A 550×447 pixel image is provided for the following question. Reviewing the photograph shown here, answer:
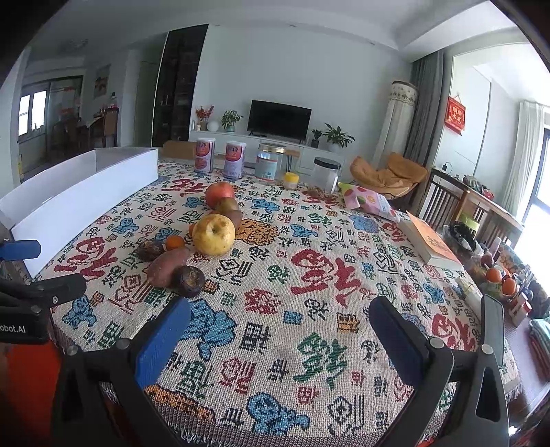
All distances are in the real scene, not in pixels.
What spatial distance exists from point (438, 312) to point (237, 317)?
0.340m

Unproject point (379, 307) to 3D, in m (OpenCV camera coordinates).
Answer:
(0.050, 0.035, 0.092)

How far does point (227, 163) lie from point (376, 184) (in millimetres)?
1638

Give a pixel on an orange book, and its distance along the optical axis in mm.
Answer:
[431,242], 444 mm

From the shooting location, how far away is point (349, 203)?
58.3cm

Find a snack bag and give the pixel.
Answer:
[370, 203]

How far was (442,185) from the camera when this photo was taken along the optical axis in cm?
174.9

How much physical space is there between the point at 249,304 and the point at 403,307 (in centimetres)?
24.5

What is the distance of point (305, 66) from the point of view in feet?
7.356

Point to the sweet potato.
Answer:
(167, 261)

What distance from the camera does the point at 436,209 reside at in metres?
1.763

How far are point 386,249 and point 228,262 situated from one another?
341 millimetres

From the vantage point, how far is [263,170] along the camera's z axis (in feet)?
2.061

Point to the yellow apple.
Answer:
[213, 234]

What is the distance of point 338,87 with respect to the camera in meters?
2.322

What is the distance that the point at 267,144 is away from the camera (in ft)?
2.018

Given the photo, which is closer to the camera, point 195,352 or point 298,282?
point 195,352

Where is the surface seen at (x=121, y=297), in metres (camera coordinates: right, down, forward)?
(-0.202, 0.079, 0.211)

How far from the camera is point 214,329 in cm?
21.5

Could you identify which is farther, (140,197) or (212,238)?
(140,197)

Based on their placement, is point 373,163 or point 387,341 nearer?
point 387,341
